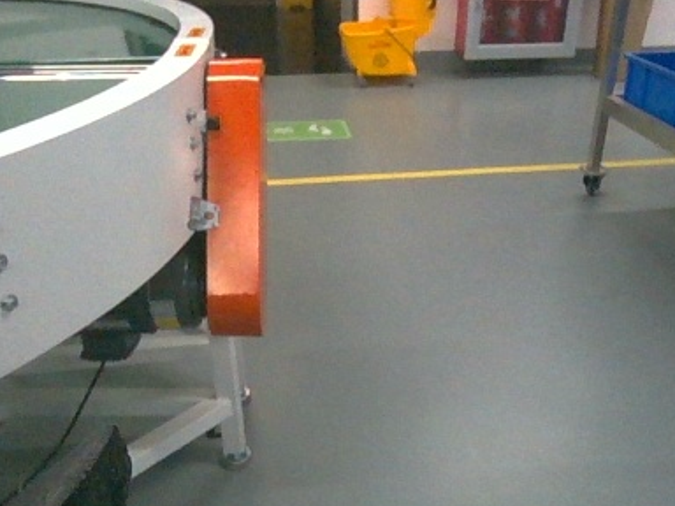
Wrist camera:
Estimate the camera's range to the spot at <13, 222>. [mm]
749
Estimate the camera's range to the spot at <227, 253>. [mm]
1106
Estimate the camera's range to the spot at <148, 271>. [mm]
966
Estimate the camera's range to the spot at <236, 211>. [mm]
1107
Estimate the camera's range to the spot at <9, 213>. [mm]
746
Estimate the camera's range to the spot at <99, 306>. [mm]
878
